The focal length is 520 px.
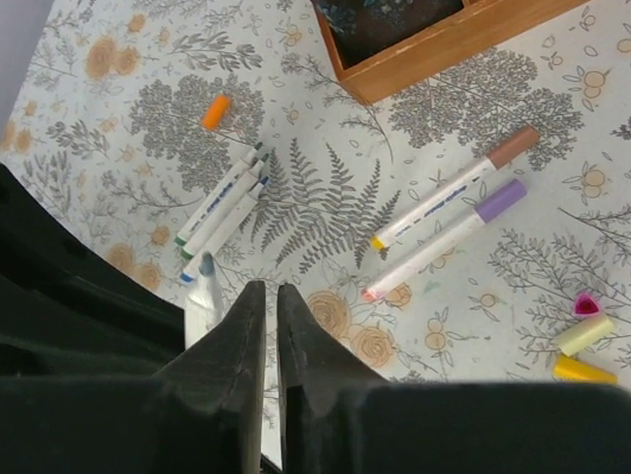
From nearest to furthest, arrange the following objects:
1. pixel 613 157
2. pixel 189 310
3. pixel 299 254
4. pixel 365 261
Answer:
pixel 189 310 → pixel 613 157 → pixel 365 261 → pixel 299 254

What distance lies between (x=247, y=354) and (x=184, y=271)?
33.9 centimetres

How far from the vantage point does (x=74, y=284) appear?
177 mm

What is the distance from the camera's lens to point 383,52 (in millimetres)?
324

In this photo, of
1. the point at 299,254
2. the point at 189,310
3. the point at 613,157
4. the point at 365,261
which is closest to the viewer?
the point at 189,310

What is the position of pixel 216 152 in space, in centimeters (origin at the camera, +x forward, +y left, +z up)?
(43.4, 8.5, 7.2)

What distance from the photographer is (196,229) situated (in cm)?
42.4

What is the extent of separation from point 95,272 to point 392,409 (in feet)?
0.567

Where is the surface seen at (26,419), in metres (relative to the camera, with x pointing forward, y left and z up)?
(0.032, 0.019, -0.012)

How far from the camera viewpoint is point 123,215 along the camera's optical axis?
475 mm

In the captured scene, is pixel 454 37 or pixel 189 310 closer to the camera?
pixel 189 310

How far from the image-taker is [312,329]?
10.5 centimetres

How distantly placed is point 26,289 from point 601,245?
297mm

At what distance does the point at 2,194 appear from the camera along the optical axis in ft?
0.542

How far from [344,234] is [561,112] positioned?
0.157m

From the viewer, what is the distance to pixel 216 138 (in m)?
0.436

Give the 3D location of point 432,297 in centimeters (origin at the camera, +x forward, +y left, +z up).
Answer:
(34.4, -7.5, -3.9)

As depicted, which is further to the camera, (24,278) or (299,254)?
(299,254)

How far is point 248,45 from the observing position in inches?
17.01

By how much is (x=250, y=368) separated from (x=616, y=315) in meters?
0.280

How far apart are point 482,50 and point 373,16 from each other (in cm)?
8.1

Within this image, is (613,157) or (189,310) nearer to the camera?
(189,310)

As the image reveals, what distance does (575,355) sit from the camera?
12.01 inches
